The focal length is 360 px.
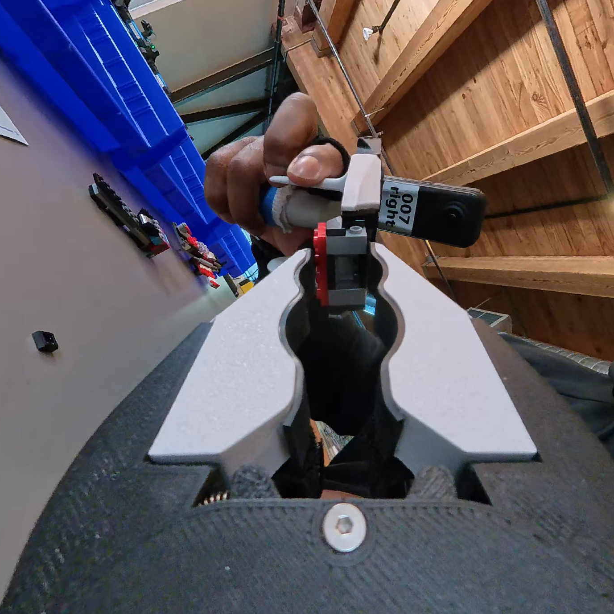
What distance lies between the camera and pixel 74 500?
0.064 metres

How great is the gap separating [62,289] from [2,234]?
3.6cm

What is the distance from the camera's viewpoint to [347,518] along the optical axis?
0.054 meters

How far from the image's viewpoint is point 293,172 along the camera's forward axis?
0.183 m

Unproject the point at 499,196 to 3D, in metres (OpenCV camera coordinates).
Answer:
(2.070, -1.184, 3.527)

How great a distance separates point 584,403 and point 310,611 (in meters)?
0.345

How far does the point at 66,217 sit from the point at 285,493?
11.10 inches

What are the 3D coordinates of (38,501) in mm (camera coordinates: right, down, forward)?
(-80, 58, 124)

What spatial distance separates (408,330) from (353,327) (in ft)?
1.106

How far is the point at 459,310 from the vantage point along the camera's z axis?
0.093 meters

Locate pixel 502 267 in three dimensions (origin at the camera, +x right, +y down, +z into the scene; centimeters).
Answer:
(219.0, -44.6, 371.5)

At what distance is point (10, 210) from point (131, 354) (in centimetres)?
9.8

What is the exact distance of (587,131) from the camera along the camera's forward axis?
1.823m

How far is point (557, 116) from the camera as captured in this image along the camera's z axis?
2.461 metres

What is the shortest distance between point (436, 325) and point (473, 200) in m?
0.200

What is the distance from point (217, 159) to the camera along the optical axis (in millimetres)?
249

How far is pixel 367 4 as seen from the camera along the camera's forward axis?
380.3cm

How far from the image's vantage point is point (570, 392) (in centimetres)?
30.7
